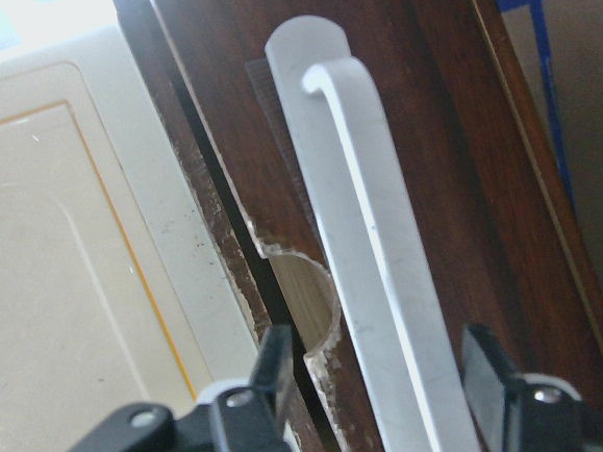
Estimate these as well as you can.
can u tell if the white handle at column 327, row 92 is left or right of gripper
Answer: I'm going with left.
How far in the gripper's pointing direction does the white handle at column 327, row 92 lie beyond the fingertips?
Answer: It's 0.5cm.
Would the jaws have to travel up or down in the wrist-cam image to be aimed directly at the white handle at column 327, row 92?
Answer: Looks like up.
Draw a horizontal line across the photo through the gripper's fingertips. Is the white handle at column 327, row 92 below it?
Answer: No.
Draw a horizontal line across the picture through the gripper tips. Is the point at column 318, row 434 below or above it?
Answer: In the picture, the point at column 318, row 434 is below the gripper tips.
